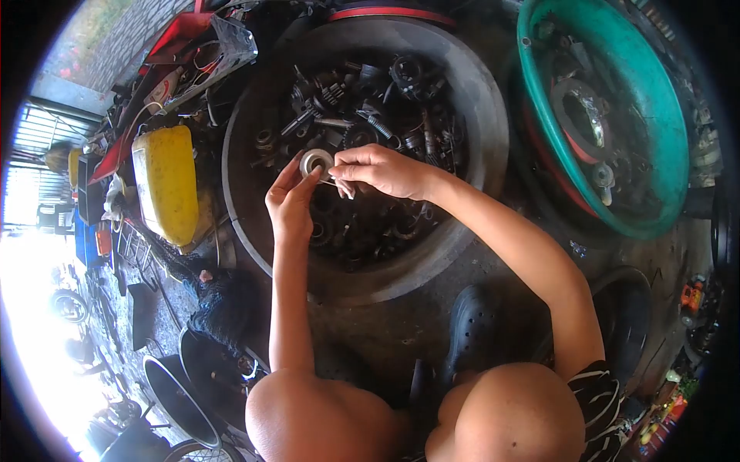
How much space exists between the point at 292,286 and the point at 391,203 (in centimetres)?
20.7

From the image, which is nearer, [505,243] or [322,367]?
[505,243]

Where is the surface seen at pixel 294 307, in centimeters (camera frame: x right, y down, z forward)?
(-9.4, 9.8, 28.0)

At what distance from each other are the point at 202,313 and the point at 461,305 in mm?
544

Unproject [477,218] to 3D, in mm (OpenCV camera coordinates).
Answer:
(115, -12, 229)

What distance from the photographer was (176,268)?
482mm

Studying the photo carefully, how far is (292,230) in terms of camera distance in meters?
0.280

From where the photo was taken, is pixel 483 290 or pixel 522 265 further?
pixel 483 290

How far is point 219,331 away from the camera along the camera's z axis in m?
0.382

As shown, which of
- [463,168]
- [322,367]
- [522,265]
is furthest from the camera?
[322,367]

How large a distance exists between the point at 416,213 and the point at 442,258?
0.134 m

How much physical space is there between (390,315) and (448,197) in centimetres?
32.6

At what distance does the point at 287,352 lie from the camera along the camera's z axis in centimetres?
26.8

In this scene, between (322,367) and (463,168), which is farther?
(322,367)

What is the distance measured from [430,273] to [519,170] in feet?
0.866

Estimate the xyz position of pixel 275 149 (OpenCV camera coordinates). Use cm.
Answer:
(-16.5, -14.5, 38.5)

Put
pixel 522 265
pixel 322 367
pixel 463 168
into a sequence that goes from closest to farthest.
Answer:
pixel 522 265 → pixel 463 168 → pixel 322 367

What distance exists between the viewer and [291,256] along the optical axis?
0.282 m

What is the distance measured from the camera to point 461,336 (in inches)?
15.16

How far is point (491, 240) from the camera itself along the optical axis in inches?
9.15

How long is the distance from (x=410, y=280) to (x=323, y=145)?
0.264 meters

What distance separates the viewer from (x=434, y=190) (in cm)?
23.5

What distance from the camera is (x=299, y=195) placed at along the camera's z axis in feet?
0.945
